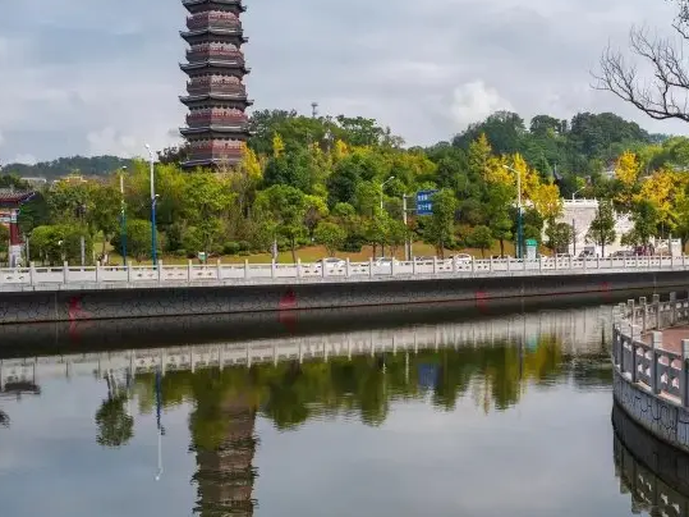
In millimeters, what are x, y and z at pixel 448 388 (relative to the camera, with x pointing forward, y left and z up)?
(23544, -2664, -3330)

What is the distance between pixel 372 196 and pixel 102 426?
47686 mm

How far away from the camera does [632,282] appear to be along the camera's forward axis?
175 feet

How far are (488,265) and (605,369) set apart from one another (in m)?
22.5

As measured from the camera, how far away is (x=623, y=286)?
5364 cm

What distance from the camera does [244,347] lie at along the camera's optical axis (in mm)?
32854

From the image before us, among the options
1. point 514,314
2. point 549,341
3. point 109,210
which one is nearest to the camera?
point 549,341

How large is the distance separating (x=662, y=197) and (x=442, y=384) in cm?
5534

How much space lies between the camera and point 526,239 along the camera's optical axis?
6650cm

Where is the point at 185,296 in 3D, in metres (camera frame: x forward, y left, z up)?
(42.38, 7.08, -1.68)

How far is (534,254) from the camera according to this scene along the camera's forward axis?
5862 cm

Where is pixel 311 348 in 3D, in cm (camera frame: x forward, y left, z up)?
(3207, 112, -310)

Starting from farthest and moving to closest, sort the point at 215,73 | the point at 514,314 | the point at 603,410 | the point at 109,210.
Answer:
the point at 215,73
the point at 109,210
the point at 514,314
the point at 603,410

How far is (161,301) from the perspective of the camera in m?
42.0

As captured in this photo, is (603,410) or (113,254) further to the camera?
(113,254)

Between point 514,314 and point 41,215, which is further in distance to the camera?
point 41,215

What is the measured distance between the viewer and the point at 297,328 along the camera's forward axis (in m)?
38.4

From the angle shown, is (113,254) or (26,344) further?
(113,254)

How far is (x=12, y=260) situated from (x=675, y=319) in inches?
1505

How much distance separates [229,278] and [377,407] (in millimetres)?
21754

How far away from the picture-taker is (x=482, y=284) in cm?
4837

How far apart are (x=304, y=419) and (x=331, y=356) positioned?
33.0ft

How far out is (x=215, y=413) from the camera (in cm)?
2109
